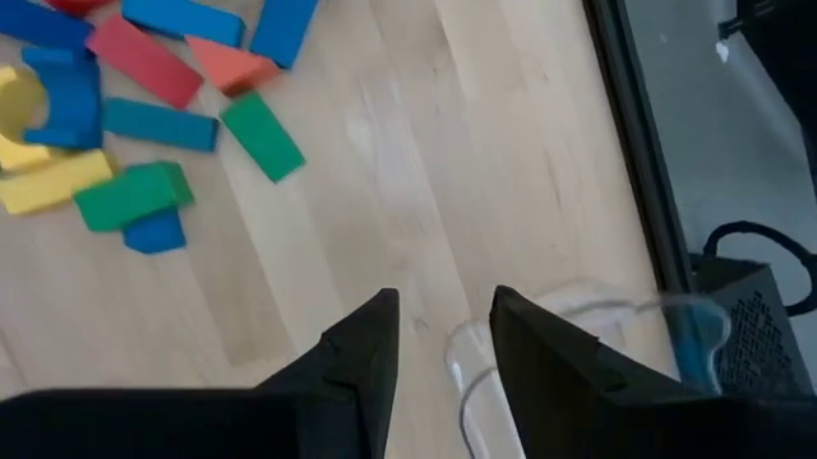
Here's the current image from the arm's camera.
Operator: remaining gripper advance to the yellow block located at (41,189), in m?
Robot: Around 0.172 meters to go.
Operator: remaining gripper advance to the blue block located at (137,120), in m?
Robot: Around 0.193 meters to go.
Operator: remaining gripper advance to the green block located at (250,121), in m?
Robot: Around 0.196 meters to go.
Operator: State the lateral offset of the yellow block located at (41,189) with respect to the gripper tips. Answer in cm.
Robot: Looks like 26.1 centimeters left.
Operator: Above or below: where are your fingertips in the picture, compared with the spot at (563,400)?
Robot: The fingertips appear above the spot at (563,400) in the picture.
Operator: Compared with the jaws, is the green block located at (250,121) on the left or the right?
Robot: I'm going with left.
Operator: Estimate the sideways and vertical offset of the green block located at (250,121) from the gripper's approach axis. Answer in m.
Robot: The gripper should go 0.122 meters left and 0.027 meters up.
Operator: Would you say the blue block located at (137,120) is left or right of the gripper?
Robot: Left for the blue block located at (137,120).
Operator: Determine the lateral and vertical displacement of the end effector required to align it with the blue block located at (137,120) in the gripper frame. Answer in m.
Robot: The alignment correction needed for the blue block located at (137,120) in the gripper's frame is 0.199 meters left and 0.028 meters up.
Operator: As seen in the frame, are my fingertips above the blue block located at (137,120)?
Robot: No.
